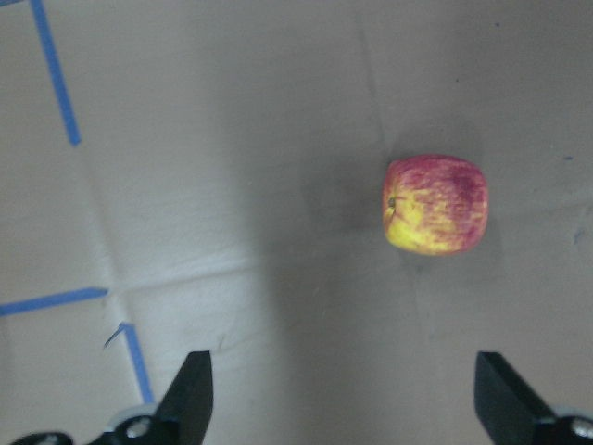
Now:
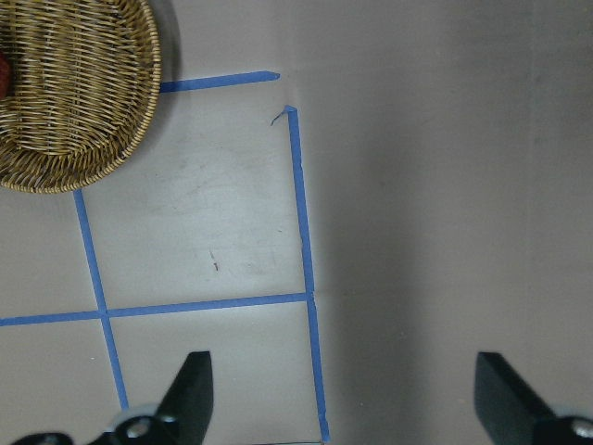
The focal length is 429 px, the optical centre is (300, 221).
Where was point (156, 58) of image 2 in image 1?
out of view
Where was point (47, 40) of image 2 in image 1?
out of view
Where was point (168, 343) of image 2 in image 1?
out of view
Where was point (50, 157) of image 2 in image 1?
out of view
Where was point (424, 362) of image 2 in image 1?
out of view
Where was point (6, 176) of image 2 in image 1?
out of view
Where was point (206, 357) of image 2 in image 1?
on the gripper
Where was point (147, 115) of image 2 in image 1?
out of view
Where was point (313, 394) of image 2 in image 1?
out of view
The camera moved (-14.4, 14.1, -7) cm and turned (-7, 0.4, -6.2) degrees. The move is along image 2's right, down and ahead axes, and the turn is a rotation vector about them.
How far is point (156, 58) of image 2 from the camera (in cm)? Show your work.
Match in image 1: out of view, so can't triangulate
Depth ≈ 39.5 cm
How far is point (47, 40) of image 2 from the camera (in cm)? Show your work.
Match in image 1: out of view, so can't triangulate
Depth ≈ 41.5 cm
